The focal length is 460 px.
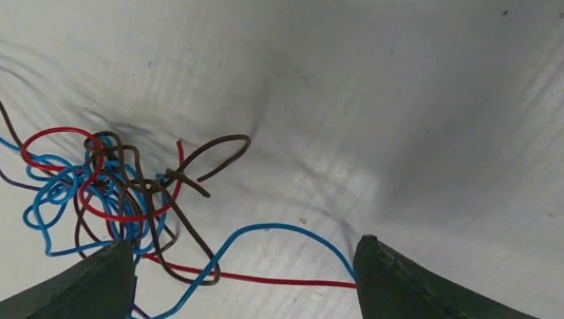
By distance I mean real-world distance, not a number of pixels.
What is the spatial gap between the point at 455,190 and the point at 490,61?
0.042 metres

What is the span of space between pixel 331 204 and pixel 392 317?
2.51 inches

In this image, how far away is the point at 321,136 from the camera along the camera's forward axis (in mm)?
159

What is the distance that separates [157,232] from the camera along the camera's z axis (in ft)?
0.649

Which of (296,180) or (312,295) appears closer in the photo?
(296,180)

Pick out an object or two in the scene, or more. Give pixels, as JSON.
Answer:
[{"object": "blue strand", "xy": [265, 226]}]

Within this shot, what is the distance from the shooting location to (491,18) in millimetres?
130

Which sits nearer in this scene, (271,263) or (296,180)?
(296,180)

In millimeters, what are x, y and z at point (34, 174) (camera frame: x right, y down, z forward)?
(-121, 7, 211)

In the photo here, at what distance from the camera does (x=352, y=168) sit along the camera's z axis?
161mm

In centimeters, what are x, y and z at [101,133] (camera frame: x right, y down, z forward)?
(-7.6, -1.1, 18.6)

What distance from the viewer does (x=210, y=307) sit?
0.699 ft

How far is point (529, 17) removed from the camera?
12.7cm

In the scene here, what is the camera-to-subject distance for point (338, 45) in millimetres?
144

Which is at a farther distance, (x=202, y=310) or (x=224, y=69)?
(x=202, y=310)

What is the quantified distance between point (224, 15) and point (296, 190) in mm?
67

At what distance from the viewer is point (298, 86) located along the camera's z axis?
154 mm

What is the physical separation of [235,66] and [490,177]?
0.298 ft
